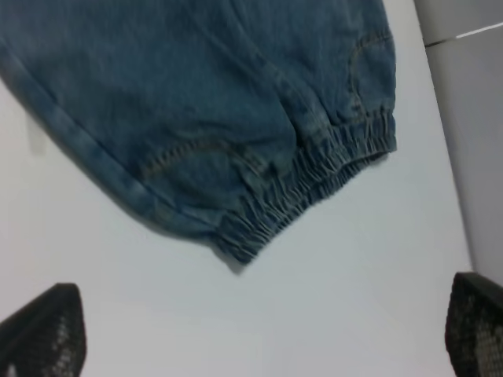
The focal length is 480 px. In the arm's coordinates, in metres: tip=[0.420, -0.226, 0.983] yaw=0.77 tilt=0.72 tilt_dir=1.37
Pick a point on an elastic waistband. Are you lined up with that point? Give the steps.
Elastic waistband: pixel (314, 188)
Spot straight below the gripper: (25, 230)
Gap right in the image ≈ 0.249 m
Gap up in the image ≈ 0.026 m
Image right, in the arm's axes = (cos(yaw), sin(yaw)) = (cos(0.77), sin(0.77)) = (0.718, 0.696)
Image up, in the arm's axes = (-sin(yaw), cos(yaw)) = (-0.696, 0.718)
Move = gap right * image right + gap up * image up = 0.249 * (0.718, 0.696) + 0.026 * (-0.696, 0.718) = (0.161, 0.192) m
Target = tip + move = (0.420, -0.226) + (0.161, 0.192) = (0.581, -0.034) m
Length of the move = sqrt(0.161^2 + 0.192^2) = 0.251 m
Lined up (within 0.02 m)? 0.251 >= 0.02, so no
